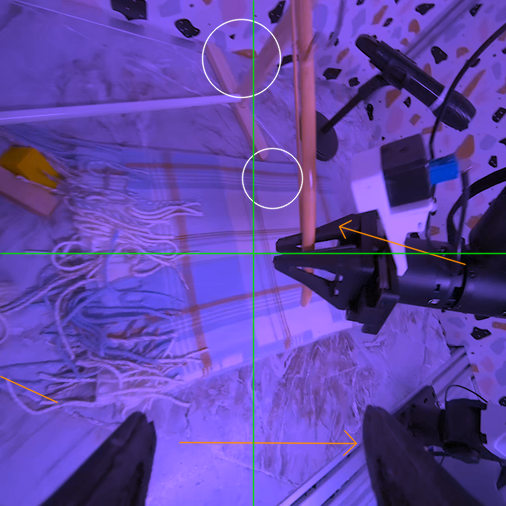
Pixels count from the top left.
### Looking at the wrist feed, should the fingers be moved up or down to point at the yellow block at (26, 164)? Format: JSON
{"result": "up"}

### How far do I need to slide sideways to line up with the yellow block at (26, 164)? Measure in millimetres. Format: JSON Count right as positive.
{"right_mm": -254}

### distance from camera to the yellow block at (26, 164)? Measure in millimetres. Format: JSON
{"result_mm": 309}

